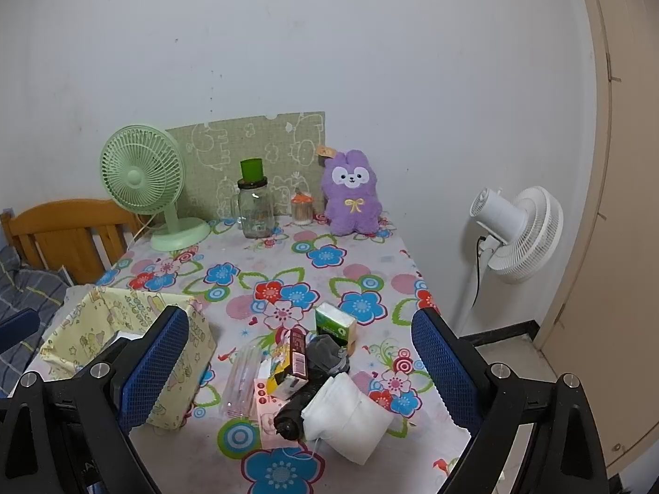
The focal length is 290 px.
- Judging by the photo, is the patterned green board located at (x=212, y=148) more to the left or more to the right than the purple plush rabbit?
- left
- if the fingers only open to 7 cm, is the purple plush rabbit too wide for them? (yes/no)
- yes
